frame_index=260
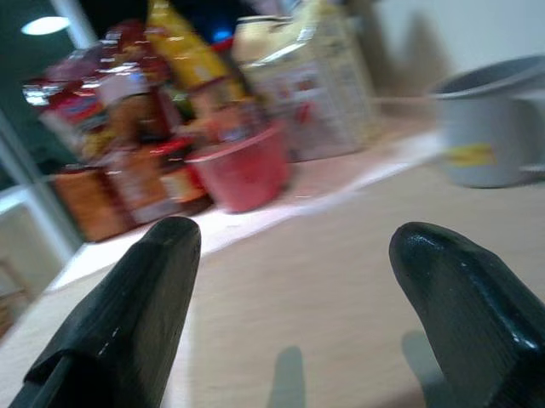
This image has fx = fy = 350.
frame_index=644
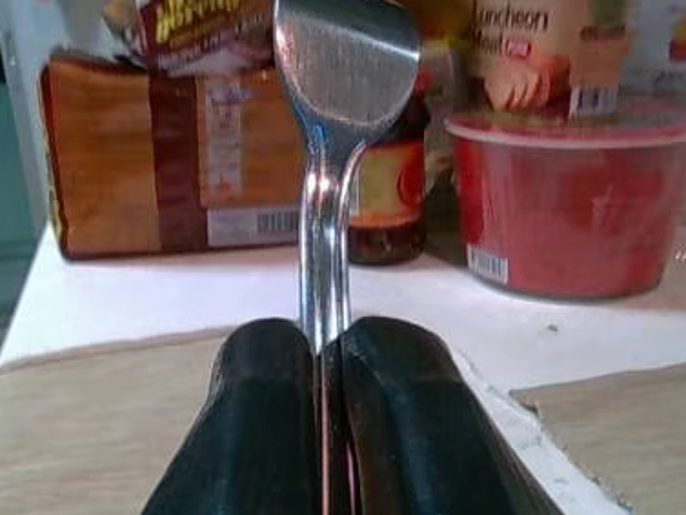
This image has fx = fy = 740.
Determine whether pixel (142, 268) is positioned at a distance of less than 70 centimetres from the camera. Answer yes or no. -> yes
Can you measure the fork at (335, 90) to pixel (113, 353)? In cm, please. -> 23.8
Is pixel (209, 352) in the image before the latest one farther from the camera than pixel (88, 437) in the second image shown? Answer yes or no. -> no
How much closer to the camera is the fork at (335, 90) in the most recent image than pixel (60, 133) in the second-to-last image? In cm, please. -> 39.2
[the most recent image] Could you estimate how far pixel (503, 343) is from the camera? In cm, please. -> 34.7
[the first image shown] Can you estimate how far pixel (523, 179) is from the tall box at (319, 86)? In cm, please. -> 26.9
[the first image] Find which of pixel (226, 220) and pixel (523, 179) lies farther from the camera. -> pixel (226, 220)
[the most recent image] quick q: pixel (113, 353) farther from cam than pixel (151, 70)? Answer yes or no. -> no
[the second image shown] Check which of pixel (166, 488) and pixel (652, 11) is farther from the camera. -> pixel (652, 11)
